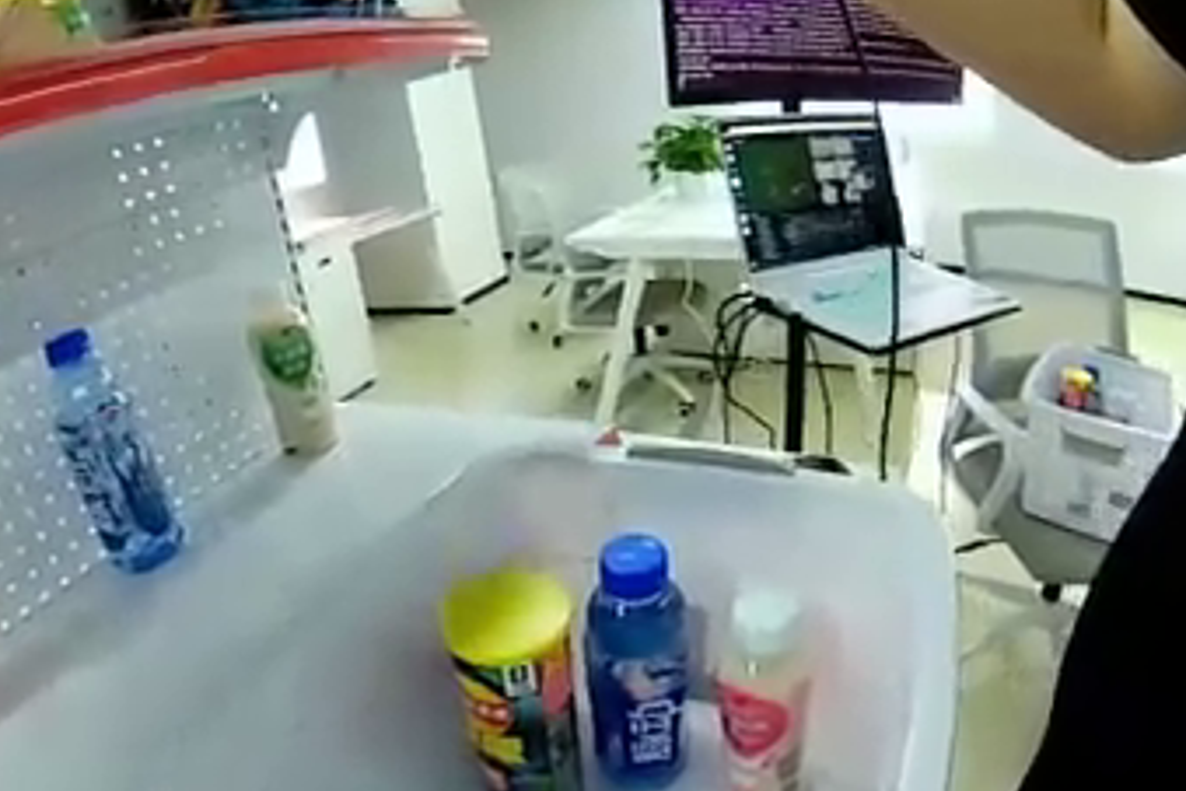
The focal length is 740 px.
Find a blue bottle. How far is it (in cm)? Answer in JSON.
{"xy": [638, 659], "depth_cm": 42.6}
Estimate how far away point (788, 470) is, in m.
0.417
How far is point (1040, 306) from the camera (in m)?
1.189
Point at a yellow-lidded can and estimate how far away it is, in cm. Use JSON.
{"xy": [519, 712], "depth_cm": 38.4}
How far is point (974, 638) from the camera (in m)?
1.445
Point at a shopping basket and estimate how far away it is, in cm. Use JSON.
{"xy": [848, 579], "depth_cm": 40.7}
